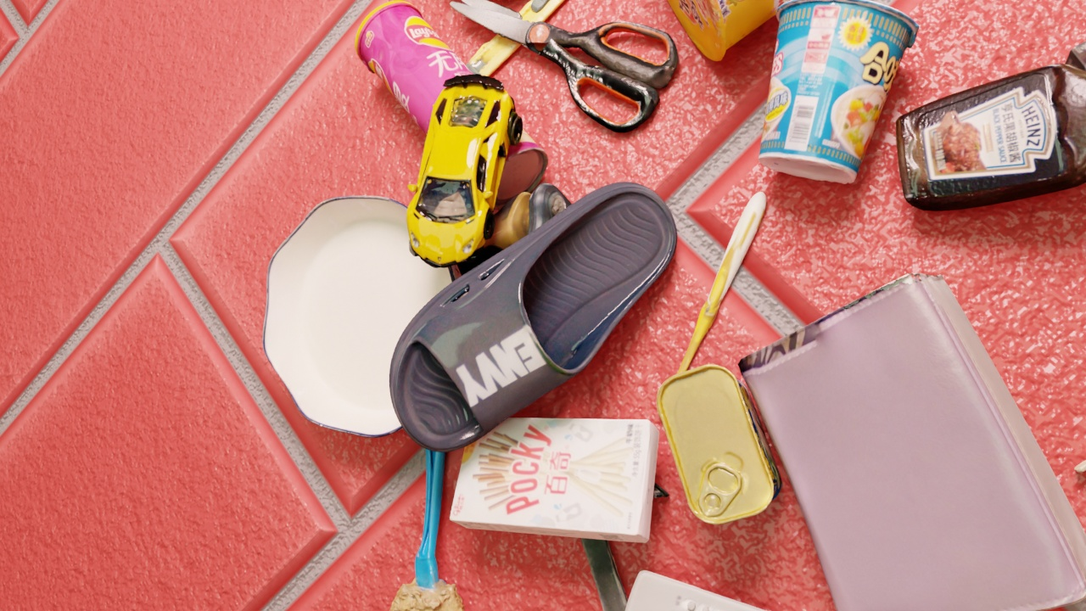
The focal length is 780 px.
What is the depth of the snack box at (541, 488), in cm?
59.0
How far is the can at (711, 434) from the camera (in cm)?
54.9
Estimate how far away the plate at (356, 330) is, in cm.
66.9
